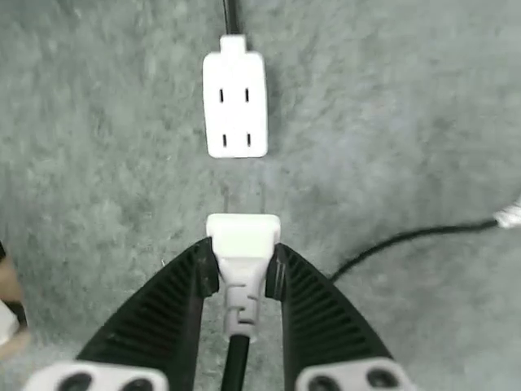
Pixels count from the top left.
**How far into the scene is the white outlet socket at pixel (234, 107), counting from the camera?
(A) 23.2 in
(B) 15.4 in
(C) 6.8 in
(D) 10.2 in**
C

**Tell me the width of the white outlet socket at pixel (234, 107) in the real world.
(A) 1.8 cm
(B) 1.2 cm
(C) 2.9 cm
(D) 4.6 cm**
C

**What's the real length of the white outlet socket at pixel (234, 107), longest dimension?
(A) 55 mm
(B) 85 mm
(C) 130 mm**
A

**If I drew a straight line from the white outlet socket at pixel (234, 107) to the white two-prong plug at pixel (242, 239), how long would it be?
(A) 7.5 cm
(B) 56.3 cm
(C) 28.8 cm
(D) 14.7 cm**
A

